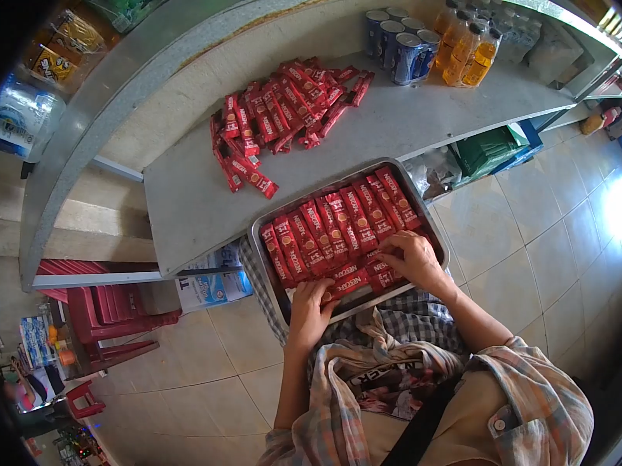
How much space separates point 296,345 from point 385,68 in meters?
0.64

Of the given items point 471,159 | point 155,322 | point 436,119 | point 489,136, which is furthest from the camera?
point 155,322

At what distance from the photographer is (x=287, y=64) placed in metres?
0.46

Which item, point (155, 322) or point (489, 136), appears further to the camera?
point (155, 322)

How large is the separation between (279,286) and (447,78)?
0.65 m

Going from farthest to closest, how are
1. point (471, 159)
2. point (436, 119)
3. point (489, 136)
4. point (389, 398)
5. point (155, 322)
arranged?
point (155, 322) → point (471, 159) → point (489, 136) → point (436, 119) → point (389, 398)

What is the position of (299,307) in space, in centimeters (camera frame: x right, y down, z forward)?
(-2.1, 12.8, 39.6)

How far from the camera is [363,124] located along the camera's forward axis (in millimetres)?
494

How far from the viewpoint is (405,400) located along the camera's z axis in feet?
0.71

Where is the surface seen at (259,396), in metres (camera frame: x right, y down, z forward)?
(-0.284, 0.810, 0.976)

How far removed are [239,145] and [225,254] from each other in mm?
533

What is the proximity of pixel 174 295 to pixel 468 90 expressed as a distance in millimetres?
1694

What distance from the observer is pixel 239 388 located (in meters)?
1.00

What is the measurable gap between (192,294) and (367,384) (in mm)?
825

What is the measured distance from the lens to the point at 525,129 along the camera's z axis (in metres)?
0.66

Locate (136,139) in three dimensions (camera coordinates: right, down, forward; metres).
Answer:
(-0.474, -0.257, 0.476)

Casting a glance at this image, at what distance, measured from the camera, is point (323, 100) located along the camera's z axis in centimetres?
45.3

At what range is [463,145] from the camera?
70.1 cm

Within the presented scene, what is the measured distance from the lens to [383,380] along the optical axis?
0.27 metres

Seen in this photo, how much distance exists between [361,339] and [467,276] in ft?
2.56

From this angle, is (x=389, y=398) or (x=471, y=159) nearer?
(x=389, y=398)

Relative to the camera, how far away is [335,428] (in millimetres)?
174
